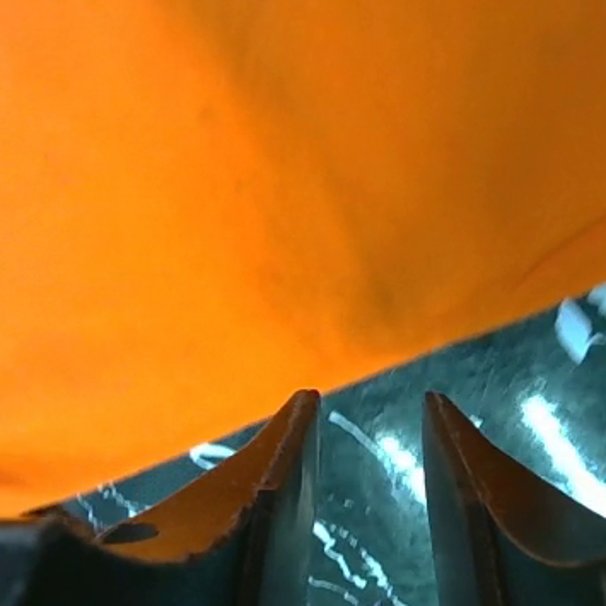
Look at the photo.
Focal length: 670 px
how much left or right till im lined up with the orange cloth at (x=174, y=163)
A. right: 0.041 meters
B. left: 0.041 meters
B
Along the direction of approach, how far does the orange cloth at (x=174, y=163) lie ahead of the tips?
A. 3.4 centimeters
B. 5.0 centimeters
A
